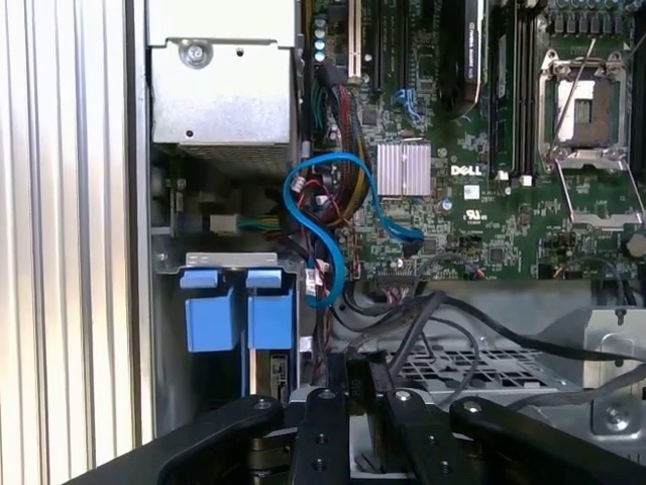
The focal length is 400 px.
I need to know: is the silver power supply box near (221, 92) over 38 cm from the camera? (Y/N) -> N.
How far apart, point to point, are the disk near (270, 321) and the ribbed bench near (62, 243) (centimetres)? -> Around 24.2 cm.
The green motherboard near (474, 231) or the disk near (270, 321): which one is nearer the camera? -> The disk.
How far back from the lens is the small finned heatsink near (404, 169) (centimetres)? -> Around 32.1 cm.
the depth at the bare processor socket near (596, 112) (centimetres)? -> Around 33.4 cm.
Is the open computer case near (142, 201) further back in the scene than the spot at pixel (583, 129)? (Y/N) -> N.
